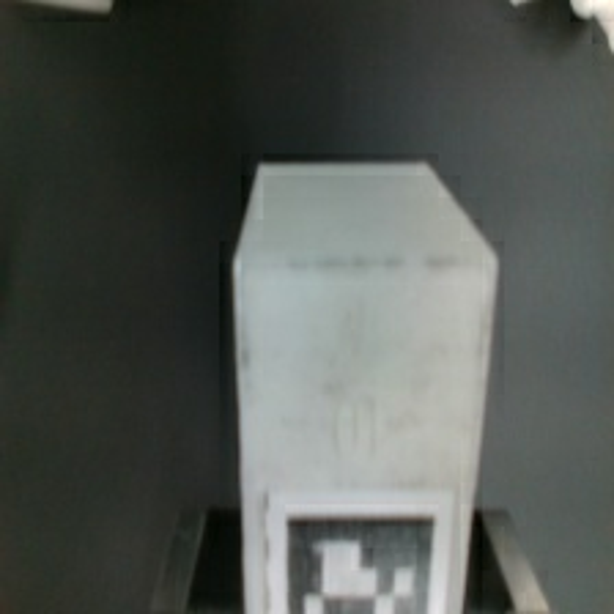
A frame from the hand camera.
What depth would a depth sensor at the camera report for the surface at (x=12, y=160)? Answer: roughly 4.5 inches
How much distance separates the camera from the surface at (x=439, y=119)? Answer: roughly 4.8 inches
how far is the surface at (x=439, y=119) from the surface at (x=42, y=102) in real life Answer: roughly 4.2 inches
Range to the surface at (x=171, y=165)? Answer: roughly 4.6 inches
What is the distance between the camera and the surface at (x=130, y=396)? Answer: roughly 4.9 inches
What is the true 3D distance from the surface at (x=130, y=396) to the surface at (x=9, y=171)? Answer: roughly 1.8 inches
